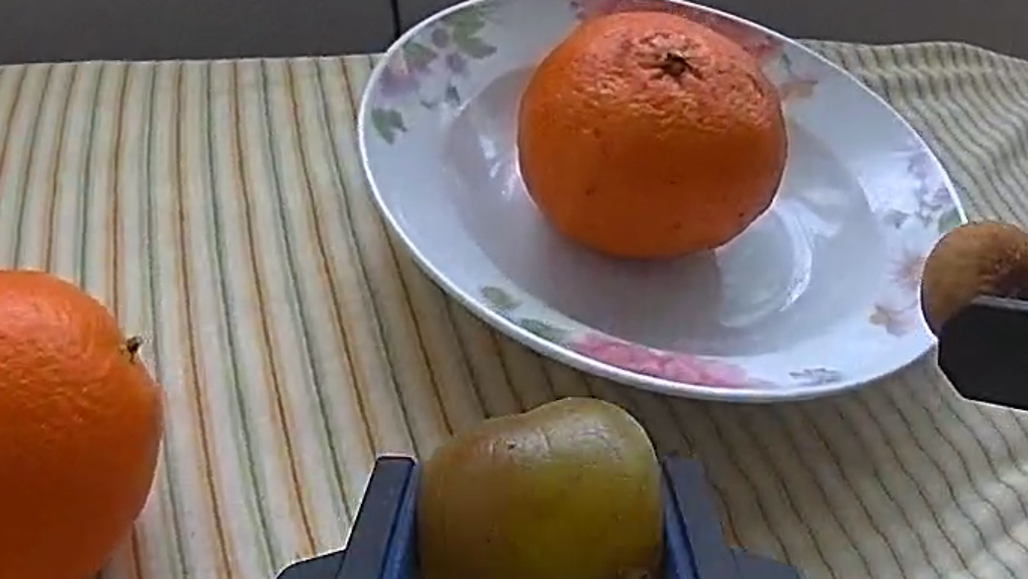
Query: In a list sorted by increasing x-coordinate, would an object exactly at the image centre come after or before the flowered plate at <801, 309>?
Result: before
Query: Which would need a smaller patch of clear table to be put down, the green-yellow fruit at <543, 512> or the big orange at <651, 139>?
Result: the green-yellow fruit
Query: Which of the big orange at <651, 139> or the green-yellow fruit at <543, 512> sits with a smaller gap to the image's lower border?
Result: the green-yellow fruit
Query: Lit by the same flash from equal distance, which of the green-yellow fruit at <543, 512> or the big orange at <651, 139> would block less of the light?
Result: the green-yellow fruit
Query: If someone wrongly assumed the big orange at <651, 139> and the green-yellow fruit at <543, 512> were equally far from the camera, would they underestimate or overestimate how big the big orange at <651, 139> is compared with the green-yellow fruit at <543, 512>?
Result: underestimate
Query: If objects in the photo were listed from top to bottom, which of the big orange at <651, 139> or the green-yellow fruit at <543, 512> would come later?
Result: the green-yellow fruit
